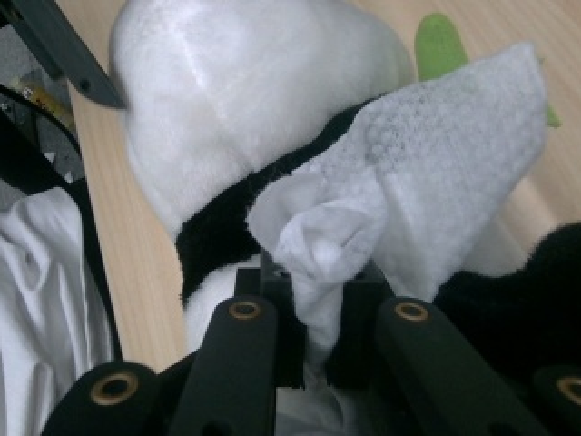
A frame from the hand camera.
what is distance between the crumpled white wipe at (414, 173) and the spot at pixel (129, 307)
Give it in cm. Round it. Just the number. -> 20
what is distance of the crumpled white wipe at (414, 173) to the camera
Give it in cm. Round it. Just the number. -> 9
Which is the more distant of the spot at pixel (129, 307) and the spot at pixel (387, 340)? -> spot at pixel (129, 307)
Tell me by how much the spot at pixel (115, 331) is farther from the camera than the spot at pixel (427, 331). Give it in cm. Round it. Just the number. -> 25
